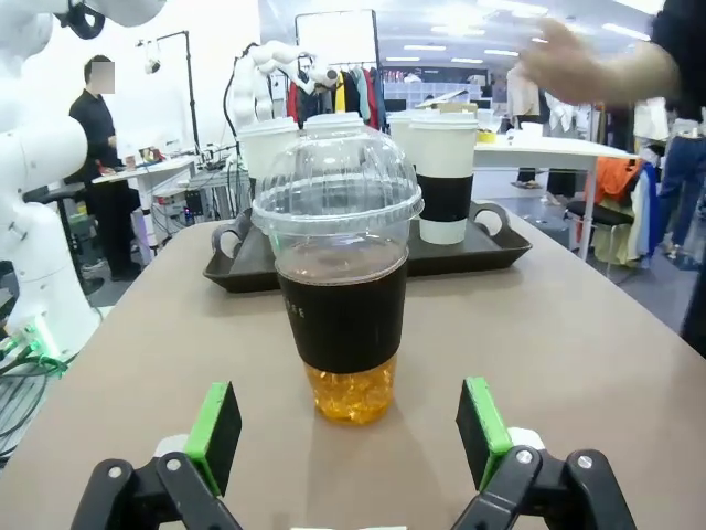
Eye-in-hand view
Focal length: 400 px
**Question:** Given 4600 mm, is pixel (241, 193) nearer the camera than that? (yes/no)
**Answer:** yes

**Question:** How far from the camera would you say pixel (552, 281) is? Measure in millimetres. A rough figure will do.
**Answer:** roughly 424 mm

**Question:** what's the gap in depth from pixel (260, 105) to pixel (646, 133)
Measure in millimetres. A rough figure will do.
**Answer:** roughly 673 mm

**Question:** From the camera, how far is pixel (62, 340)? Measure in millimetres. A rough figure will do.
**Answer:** roughly 536 mm

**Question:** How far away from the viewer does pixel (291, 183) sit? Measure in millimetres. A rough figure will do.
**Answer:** roughly 187 mm

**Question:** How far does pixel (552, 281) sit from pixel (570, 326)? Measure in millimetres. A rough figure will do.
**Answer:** roughly 99 mm

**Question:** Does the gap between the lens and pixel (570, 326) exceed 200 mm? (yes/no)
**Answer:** yes

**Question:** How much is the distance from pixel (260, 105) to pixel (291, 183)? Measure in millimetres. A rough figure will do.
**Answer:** roughly 2365 mm

